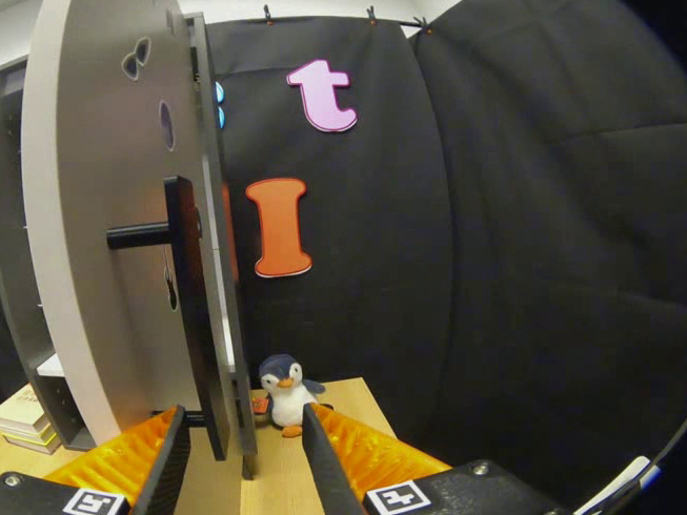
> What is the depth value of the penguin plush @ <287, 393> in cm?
Around 69.3 cm.
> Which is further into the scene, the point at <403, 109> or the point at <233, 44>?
The point at <403, 109> is further away.
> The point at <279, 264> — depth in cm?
The point at <279, 264> sits about 111.1 cm away.
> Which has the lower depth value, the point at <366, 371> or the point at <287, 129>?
The point at <287, 129> is nearer.
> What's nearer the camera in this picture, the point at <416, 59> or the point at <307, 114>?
Closer: the point at <307, 114>
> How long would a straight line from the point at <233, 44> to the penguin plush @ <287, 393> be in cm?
Close to 130.2 cm.
